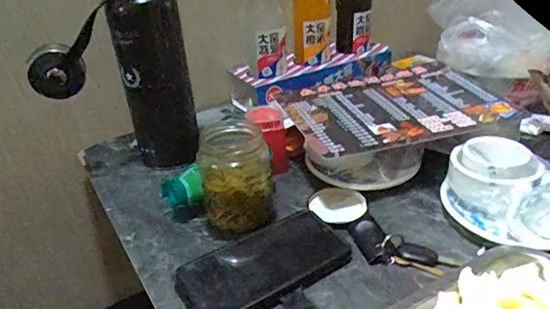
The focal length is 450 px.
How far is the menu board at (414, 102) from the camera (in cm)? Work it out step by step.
Edge pixels: (314, 154), (518, 107)
Physical size ≈ 27.8 cm
Size in pixels = √((518 − 314)² + (154 − 107)²) = 209 px
Distance from the camera = focal length × physical size ÷ size in pixels = 450 × 27.8 ÷ 209 = 59.9 cm
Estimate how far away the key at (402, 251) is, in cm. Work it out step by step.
Edge pixels: (348, 224), (440, 276)
Physical size ≈ 10.6 cm
Size in pixels = √((440 − 348)² + (276 − 224)²) = 106 px
Distance from the camera = focal length × physical size ÷ size in pixels = 450 × 10.6 ÷ 106 = 45.0 cm
